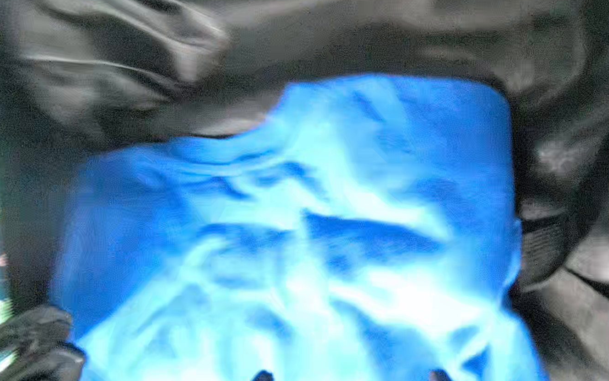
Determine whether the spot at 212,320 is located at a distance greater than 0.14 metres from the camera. yes
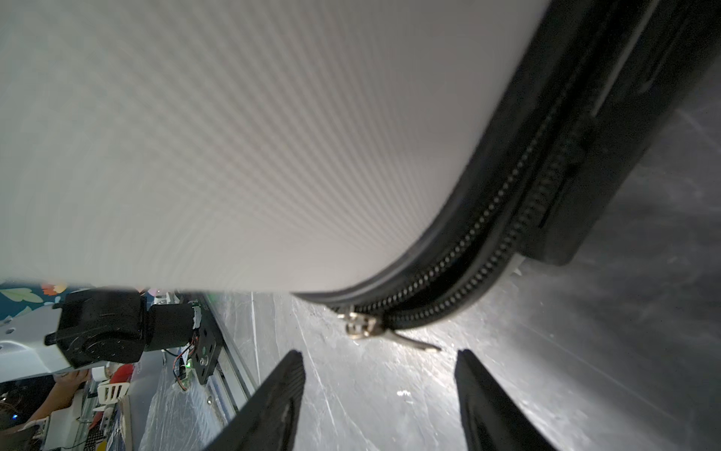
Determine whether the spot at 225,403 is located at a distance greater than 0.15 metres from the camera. yes
